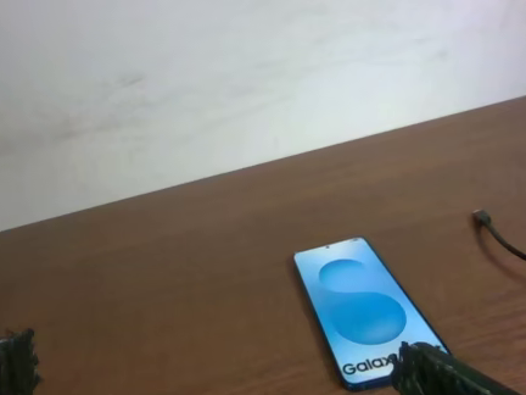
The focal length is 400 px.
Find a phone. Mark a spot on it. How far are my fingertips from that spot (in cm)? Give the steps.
Where the fingertips would meet: at (219, 360), depth ≈ 9.5 cm
Phone: at (370, 317), depth ≈ 30.8 cm
Ahead = object depth − fingertip depth = 30.8 − 9.5 = 21.3 cm
Right of the fingertips ≈ 11.6 cm
Down from the fingertips ≈ 4.2 cm
Total distance = √(ahead² + right² + down²) = √(21.3² + 11.6² + 4.2²) = 24.6 cm
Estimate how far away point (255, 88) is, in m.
0.58
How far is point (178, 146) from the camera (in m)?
0.61
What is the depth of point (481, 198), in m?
0.42
